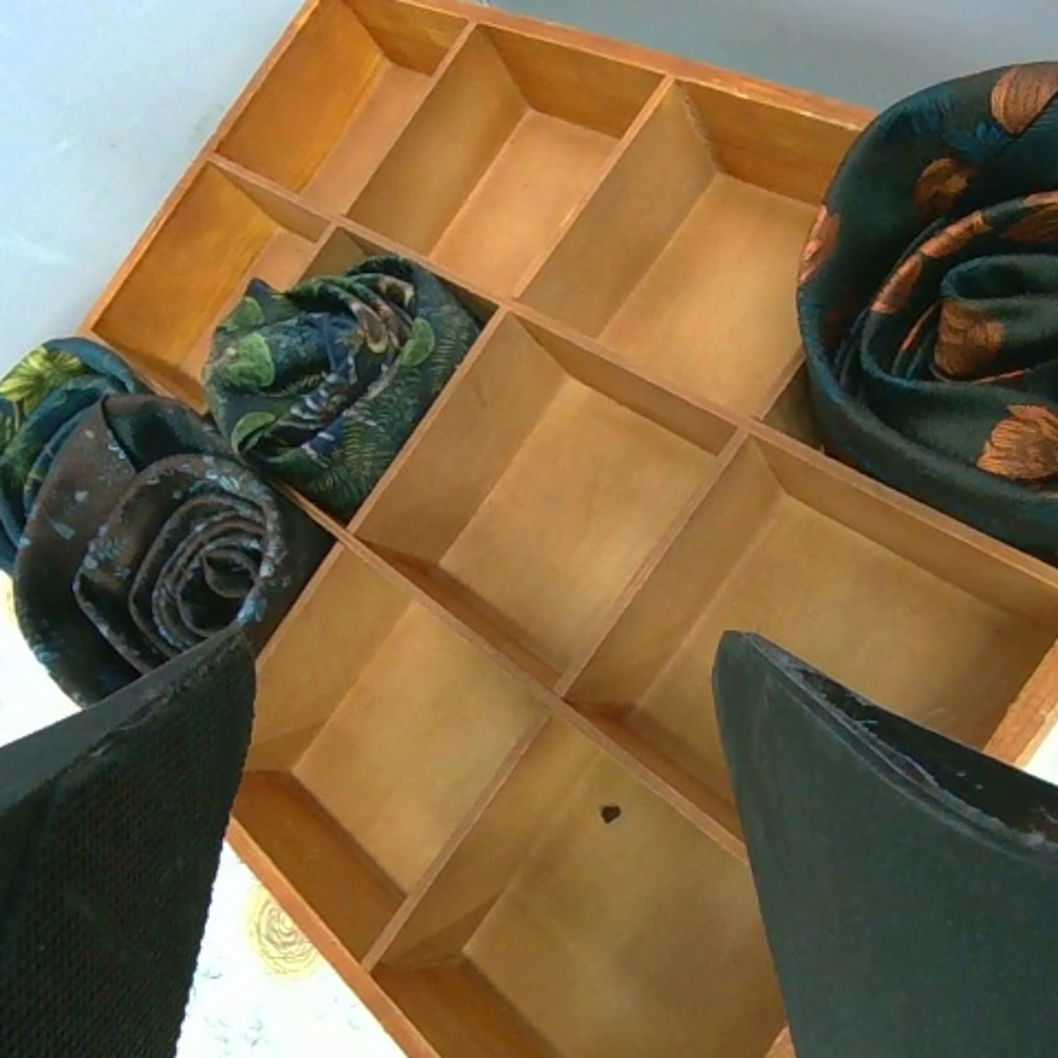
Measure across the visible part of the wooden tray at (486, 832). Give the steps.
Actual size ≈ 25.8 cm
Edge pixels: (290, 912), (860, 108)
Apparent size = √((860 - 290)² + (912 - 108)²) = 986 px
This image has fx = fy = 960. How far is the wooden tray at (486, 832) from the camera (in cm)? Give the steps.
Distance from the camera = focal length · actual size / apparent size = 960 · 25.8 / 986 = 25.1 cm
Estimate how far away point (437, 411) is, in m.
0.279
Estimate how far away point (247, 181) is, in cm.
35.3
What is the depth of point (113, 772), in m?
0.094
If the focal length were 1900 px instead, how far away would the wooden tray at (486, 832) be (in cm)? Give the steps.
Distance from the camera = focal length · actual size / apparent size = 1900 · 25.8 / 986 = 49.7 cm
